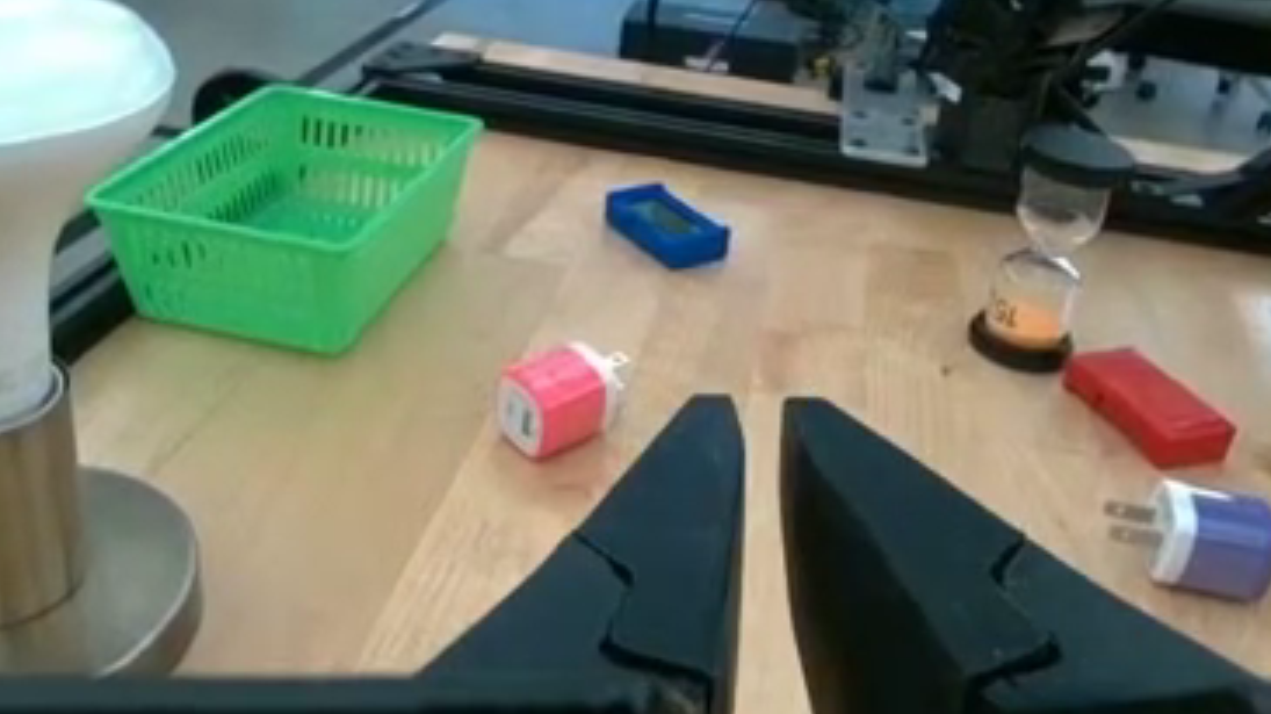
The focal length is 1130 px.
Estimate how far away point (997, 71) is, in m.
0.633
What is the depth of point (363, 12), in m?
3.348
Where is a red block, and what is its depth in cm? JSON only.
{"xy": [1171, 423], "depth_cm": 43.5}
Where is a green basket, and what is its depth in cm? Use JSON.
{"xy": [304, 266], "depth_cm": 42.1}
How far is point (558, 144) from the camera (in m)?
0.673
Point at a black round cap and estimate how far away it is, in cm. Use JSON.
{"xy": [1070, 154], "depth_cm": 46.1}
